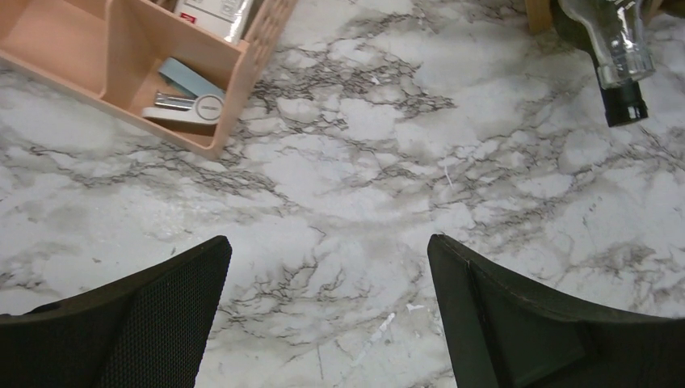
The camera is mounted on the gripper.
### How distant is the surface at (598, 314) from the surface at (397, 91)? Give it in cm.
31.3 centimetres.

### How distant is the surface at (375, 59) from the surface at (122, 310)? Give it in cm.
32.6 centimetres.

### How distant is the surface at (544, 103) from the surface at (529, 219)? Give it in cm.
13.5 centimetres.

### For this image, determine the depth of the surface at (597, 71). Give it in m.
0.258 metres.

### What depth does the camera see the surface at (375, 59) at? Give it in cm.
34.8 centimetres.

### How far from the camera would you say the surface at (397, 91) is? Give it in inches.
13.8 inches.

